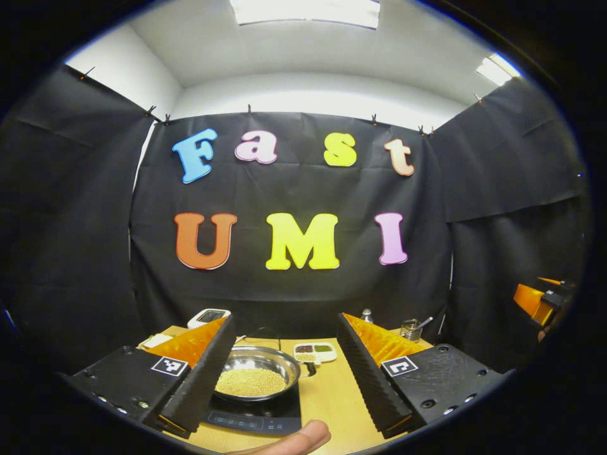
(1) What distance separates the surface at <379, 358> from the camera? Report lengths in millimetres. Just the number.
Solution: 76
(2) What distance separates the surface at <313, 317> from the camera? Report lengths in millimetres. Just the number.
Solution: 875
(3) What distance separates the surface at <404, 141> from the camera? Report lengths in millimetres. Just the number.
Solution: 1097
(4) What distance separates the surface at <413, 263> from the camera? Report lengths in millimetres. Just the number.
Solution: 935
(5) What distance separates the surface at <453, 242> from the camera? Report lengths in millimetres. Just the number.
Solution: 894
